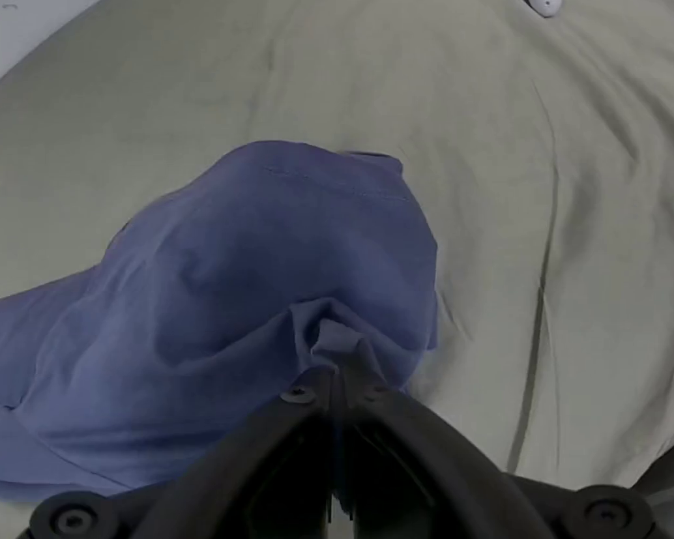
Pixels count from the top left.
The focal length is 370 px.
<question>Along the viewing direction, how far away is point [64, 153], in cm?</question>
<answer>30.7 centimeters</answer>
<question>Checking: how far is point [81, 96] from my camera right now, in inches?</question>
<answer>14.3 inches</answer>
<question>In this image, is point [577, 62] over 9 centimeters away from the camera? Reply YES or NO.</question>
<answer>YES</answer>
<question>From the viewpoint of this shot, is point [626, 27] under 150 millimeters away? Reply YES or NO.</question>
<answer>NO</answer>
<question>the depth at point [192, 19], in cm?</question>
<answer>36.7 centimeters</answer>
